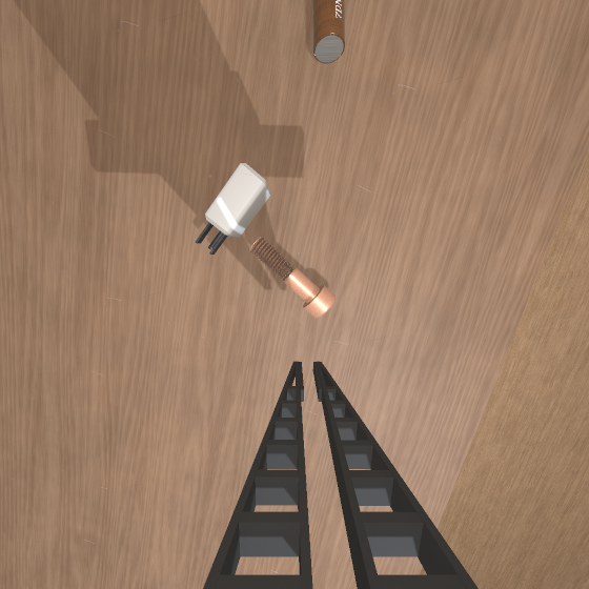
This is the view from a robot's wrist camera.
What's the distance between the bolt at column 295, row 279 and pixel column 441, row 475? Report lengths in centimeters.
About 25.0 cm, straight-line.
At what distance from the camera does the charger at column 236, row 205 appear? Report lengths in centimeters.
I'd estimate 14.3 cm.
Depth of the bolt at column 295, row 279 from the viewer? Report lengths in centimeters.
It's roughly 16.0 cm from the lens.
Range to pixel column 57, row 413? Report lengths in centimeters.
Roughly 20.4 cm.
